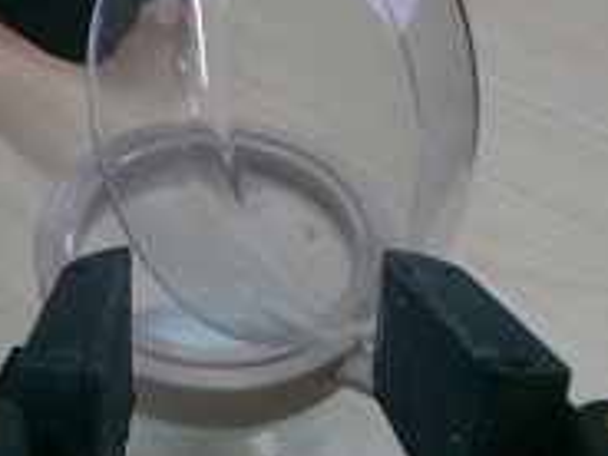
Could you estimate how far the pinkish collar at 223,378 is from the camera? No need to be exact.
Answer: ~0.14 meters
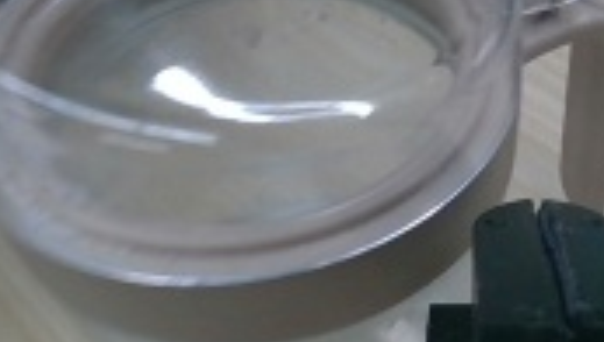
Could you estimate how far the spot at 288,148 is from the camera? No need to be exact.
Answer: ~0.09 meters
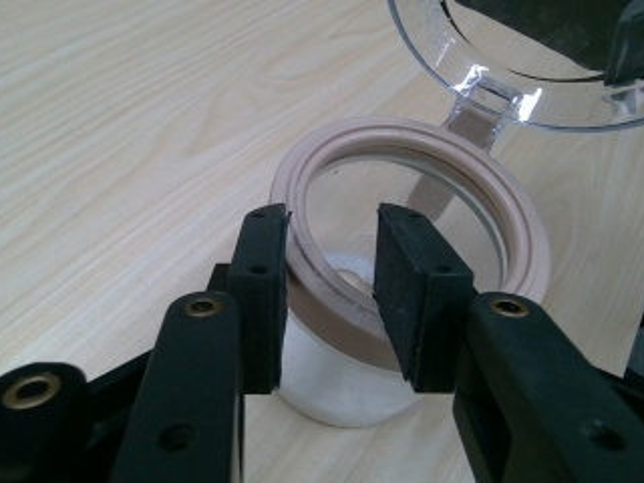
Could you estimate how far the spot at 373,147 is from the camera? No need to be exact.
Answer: ~0.13 meters
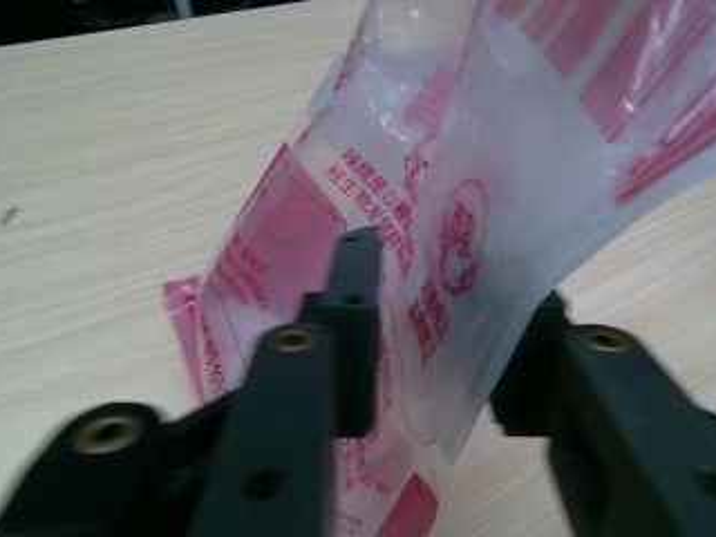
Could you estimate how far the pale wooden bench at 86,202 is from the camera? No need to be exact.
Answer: ~0.27 meters
